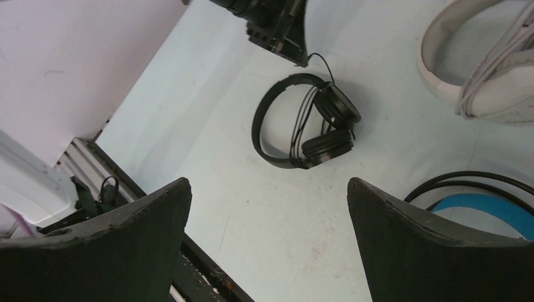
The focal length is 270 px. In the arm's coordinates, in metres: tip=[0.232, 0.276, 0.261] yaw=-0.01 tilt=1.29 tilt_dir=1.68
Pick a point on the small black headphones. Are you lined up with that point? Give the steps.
Small black headphones: pixel (330, 145)
Spot straight below the gripper: (346, 227)
Offset right in the picture: about 0.001 m
Offset up in the picture: about 0.097 m
Picture right, in the arm's axes = (cos(yaw), sin(yaw)) = (cos(-0.01), sin(-0.01)) = (1.000, -0.010)
Picture up, in the arm's axes = (-sin(yaw), cos(yaw)) = (0.010, 1.000)
Move = offset right * picture right + offset up * picture up = 0.001 * (1.000, -0.010) + 0.097 * (0.010, 1.000) = (0.002, 0.097) m
Target = tip + move = (0.232, 0.276) + (0.002, 0.097) = (0.234, 0.373) m
Distance to move = sqrt(0.002^2 + 0.097^2) = 0.097 m
Lined up (within 0.02 m)? 0.097 >= 0.02, so no
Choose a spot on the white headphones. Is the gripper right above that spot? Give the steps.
White headphones: pixel (494, 97)
Spot straight below the gripper: (346, 227)
Offset right in the picture: about 0.176 m
Offset up in the picture: about 0.116 m
Picture right, in the arm's axes = (cos(yaw), sin(yaw)) = (cos(-0.01), sin(-0.01)) = (1.000, -0.010)
Picture up, in the arm's axes = (-sin(yaw), cos(yaw)) = (0.010, 1.000)
Move = offset right * picture right + offset up * picture up = 0.176 * (1.000, -0.010) + 0.116 * (0.010, 1.000) = (0.177, 0.114) m
Target = tip + move = (0.232, 0.276) + (0.177, 0.114) = (0.409, 0.390) m
Distance to move = sqrt(0.177^2 + 0.114^2) = 0.211 m
Lined up (within 0.02 m)? 0.211 >= 0.02, so no
